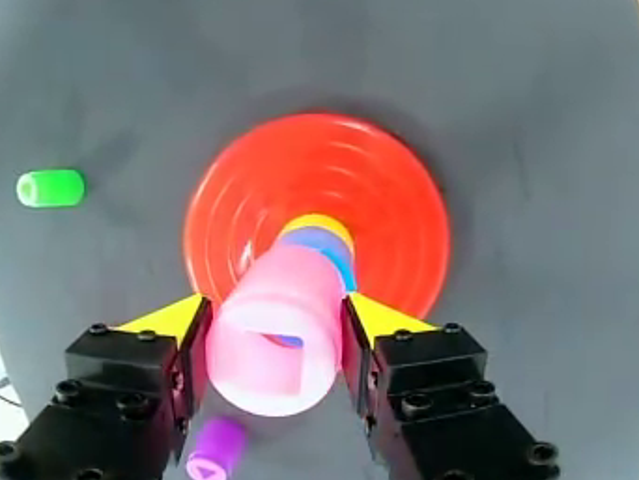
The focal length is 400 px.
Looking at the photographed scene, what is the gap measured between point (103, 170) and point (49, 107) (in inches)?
3.19

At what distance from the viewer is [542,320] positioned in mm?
261

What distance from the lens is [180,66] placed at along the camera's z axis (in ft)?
0.805

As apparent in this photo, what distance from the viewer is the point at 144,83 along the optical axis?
0.817 ft

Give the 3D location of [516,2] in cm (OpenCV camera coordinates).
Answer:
(14.9, -16.2, 22.2)

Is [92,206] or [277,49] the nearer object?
[277,49]

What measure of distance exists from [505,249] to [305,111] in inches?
6.55

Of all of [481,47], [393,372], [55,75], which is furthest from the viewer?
[55,75]

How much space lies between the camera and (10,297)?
291 millimetres

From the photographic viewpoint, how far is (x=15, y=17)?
0.244 metres

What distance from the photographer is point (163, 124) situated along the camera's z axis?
9.97 inches

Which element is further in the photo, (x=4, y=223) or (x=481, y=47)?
(x=4, y=223)

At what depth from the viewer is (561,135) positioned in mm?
237

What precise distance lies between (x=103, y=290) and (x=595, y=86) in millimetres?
410

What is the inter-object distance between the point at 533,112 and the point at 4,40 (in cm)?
45.9

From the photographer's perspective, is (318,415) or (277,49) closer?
(277,49)

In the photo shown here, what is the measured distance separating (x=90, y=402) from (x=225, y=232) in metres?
0.172

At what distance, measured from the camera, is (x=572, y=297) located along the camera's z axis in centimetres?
25.6

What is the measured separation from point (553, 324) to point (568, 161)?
0.397 feet

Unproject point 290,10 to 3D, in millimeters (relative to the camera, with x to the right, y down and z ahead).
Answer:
(-18, -154, 234)

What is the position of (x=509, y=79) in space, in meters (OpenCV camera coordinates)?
(0.133, -0.103, 0.233)

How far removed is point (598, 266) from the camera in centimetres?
25.1

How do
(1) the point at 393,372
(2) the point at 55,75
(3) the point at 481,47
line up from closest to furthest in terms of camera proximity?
1. (1) the point at 393,372
2. (3) the point at 481,47
3. (2) the point at 55,75
